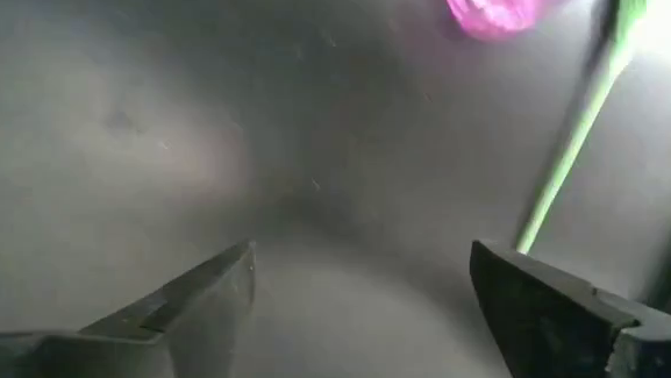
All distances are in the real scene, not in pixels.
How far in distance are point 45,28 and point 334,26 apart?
0.16m

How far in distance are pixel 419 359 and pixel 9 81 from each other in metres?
0.29

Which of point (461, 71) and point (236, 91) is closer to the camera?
point (236, 91)

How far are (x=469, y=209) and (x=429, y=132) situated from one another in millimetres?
60

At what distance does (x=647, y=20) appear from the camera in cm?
28.2

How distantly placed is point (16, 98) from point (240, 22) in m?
0.12

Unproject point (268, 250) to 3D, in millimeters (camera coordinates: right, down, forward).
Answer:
(-40, 37, 227)

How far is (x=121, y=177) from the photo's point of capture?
0.686 feet

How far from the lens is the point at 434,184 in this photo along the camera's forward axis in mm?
249

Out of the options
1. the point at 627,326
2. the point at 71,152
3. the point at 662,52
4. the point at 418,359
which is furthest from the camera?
the point at 662,52

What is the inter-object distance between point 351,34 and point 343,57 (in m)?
0.02

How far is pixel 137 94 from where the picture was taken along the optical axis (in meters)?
0.21

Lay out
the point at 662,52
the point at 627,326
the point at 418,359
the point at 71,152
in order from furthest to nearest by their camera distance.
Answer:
the point at 662,52
the point at 418,359
the point at 71,152
the point at 627,326

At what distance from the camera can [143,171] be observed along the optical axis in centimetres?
21.1

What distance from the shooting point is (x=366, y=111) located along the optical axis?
0.24 meters

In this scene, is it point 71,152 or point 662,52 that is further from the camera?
point 662,52

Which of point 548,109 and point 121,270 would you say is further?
point 548,109

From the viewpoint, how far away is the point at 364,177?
23.9 cm

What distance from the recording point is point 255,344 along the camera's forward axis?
228 millimetres

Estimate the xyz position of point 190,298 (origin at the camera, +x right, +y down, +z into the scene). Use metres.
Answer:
(-0.027, 0.020, 0.069)

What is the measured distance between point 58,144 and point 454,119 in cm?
23.4

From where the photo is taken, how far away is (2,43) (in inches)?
7.69

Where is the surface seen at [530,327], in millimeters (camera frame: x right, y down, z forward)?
(42, 30, 80)
